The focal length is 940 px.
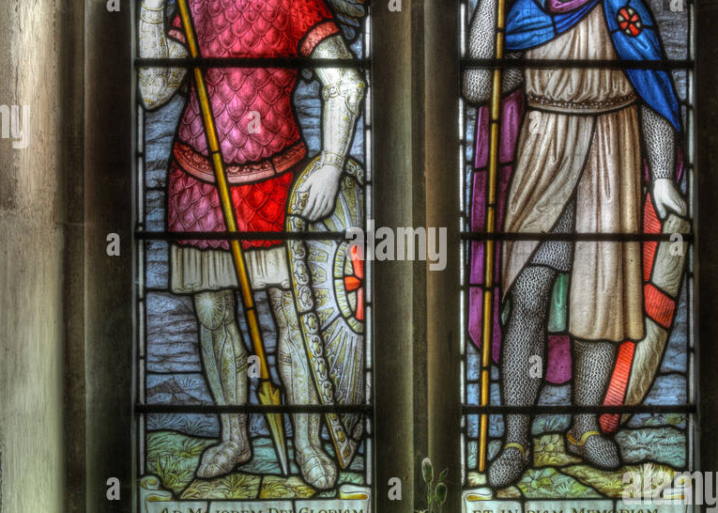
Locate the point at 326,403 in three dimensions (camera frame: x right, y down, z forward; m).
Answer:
(-0.09, 0.42, 2.70)

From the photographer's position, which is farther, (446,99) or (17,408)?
(446,99)

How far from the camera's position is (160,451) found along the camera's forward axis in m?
2.72

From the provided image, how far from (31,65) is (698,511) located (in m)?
2.19

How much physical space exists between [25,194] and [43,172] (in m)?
0.13

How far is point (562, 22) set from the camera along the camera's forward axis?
278 cm

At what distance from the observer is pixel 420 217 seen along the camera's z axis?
8.68ft

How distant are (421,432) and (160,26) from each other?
1.39 metres

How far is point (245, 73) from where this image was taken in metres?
2.78

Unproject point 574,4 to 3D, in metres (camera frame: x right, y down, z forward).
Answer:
(0.64, -0.75, 2.79)

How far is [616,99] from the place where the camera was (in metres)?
2.76

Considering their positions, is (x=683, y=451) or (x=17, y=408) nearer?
(x=17, y=408)

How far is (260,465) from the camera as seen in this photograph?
270 cm

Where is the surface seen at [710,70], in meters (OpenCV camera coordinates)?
(1.02, -0.54, 2.71)

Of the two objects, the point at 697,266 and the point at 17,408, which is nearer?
the point at 17,408

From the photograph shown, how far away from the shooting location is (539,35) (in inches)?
109

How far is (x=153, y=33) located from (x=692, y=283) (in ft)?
5.69

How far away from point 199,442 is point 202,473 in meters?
0.09

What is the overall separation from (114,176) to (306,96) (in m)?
0.59

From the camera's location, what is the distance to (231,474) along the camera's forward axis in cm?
270

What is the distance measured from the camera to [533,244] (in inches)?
107
